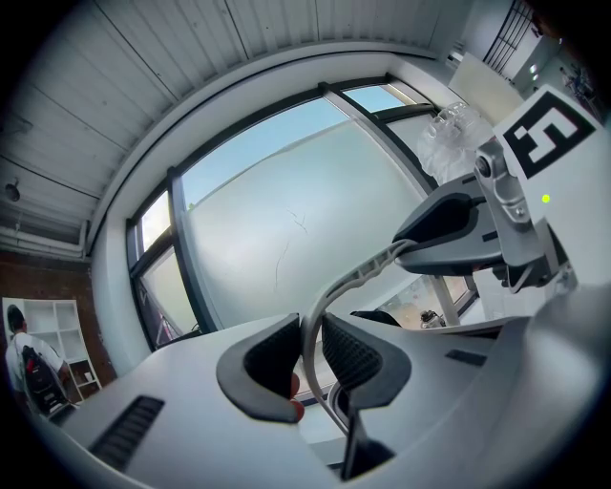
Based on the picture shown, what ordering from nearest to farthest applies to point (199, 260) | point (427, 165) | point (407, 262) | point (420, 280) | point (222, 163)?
point (407, 262) → point (427, 165) → point (420, 280) → point (199, 260) → point (222, 163)

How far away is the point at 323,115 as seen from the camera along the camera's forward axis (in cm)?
99.2

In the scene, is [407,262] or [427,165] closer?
[407,262]

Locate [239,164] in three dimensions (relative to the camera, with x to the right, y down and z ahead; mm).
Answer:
(-531, -621, 990)

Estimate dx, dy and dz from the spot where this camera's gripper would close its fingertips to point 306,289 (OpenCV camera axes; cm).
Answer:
(-0.9, 20.6, 68.3)

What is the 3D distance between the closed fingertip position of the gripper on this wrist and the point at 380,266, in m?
0.066

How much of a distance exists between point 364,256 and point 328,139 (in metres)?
0.873

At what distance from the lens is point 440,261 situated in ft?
0.300

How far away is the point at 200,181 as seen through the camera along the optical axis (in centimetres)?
102.1

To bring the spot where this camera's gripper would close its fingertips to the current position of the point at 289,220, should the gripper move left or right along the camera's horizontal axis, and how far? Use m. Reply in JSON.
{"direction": "left", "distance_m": 0.113}

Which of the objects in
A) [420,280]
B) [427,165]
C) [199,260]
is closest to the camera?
[427,165]

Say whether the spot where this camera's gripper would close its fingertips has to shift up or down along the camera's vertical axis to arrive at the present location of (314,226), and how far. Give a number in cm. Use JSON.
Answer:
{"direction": "up", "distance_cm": 15.4}

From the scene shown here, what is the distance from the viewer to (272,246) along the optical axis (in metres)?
0.853

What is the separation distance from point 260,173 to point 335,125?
0.713 meters

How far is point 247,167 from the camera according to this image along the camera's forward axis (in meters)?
0.972

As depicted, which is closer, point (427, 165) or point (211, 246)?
point (427, 165)

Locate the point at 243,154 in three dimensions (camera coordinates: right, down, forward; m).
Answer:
(-0.509, -0.725, 1.004)

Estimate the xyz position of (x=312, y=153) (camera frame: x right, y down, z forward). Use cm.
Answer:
(4.0, -64.4, 92.7)

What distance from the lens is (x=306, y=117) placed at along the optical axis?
100.2 centimetres

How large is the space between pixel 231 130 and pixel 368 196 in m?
1.329

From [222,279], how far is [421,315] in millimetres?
1211

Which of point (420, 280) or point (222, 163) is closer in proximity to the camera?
point (420, 280)

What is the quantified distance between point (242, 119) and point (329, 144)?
0.899 meters

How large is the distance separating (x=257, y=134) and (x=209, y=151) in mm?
480

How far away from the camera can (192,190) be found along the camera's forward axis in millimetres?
1020

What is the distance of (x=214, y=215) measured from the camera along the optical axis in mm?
939

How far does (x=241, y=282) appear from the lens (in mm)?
841
